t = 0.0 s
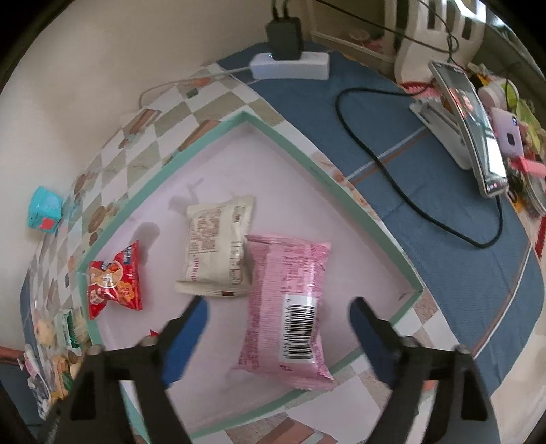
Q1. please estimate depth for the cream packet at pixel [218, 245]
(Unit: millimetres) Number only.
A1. 158

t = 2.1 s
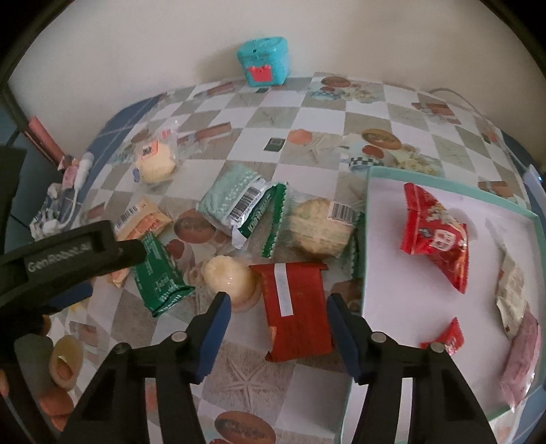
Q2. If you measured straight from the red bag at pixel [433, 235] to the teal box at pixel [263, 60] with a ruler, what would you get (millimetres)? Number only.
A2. 355

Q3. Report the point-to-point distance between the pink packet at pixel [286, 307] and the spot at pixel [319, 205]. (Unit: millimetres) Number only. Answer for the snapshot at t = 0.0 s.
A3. 94

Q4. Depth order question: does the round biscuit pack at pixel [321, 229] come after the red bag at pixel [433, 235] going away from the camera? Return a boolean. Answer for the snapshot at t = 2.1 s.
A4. True

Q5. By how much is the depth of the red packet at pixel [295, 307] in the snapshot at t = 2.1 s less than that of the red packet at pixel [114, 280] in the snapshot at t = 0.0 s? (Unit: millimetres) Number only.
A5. 21

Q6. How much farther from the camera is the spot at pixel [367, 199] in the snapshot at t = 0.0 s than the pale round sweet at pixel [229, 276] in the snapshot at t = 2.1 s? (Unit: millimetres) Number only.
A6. 29

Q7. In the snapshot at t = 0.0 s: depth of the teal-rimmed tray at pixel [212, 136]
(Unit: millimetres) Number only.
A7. 194

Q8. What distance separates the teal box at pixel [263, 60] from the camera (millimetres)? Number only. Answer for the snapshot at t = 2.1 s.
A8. 258

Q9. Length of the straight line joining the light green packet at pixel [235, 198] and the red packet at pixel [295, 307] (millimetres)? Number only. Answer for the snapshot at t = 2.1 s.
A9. 103

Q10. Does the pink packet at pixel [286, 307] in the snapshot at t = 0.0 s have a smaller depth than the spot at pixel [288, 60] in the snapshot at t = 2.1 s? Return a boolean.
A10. True

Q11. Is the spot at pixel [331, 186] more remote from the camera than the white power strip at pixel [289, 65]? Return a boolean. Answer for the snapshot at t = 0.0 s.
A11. False

